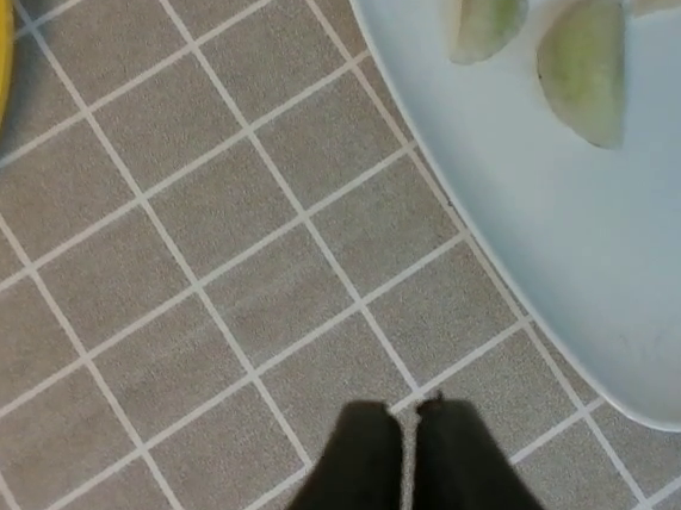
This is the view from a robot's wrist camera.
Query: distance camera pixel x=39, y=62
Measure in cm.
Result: Close to 41.1 centimetres.
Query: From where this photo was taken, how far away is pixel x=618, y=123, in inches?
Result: 15.5 inches, roughly.
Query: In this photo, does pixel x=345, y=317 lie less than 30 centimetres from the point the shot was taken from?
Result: No
